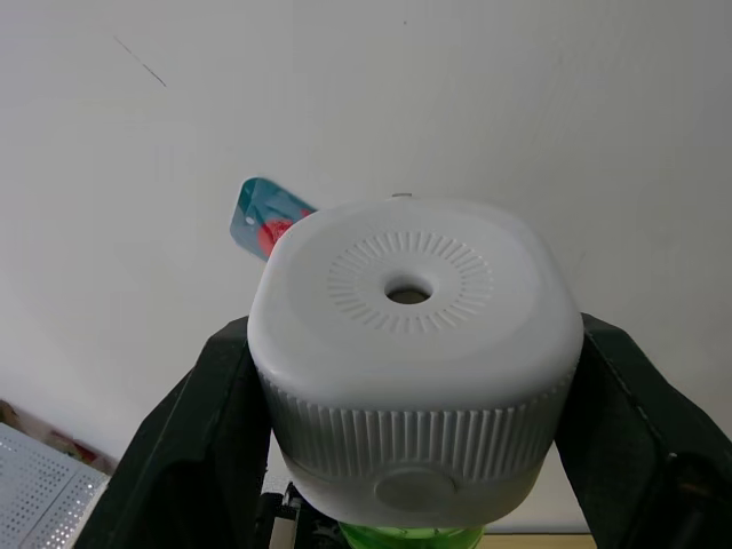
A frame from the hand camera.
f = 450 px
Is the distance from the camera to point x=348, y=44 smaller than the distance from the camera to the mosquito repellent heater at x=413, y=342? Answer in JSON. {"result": false}
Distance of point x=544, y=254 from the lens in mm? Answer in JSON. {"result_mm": 83}
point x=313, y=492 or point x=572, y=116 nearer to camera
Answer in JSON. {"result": "point x=313, y=492"}
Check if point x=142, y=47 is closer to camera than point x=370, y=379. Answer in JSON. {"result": false}
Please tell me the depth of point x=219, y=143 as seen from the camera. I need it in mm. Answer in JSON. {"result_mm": 316}
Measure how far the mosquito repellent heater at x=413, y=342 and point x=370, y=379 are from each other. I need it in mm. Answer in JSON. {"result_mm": 9}
